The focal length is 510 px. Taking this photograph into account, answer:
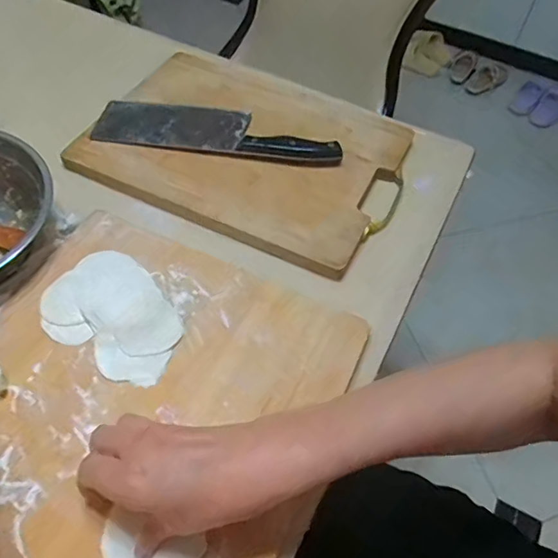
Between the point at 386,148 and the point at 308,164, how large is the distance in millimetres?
111

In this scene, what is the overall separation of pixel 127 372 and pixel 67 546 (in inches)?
5.21

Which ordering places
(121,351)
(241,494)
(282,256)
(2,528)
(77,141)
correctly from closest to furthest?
(241,494), (2,528), (121,351), (282,256), (77,141)

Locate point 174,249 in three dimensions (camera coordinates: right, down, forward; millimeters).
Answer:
(-105, -30, 511)

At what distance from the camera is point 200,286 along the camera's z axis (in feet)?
1.60

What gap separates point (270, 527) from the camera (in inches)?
14.78

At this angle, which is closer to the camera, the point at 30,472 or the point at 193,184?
the point at 30,472

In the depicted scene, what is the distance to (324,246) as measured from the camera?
52.0cm

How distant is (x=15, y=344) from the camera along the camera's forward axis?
43.8 cm

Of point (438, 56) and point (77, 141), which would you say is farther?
point (438, 56)

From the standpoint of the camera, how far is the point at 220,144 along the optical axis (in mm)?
590

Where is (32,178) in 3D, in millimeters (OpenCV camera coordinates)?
(-257, -105, 527)

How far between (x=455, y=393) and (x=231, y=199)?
315 millimetres

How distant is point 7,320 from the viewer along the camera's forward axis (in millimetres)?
451

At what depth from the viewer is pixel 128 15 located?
1.28 m

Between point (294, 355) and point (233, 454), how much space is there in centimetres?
14.6

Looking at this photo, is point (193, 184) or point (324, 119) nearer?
point (193, 184)

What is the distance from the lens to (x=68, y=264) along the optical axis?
0.48 meters

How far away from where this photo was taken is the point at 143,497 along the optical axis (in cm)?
30.2

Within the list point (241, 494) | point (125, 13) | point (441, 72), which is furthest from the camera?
point (441, 72)

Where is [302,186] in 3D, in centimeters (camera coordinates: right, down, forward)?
(2.6, -10.4, 56.8)

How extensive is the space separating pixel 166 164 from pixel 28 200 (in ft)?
0.50

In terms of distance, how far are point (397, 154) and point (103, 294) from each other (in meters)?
0.39
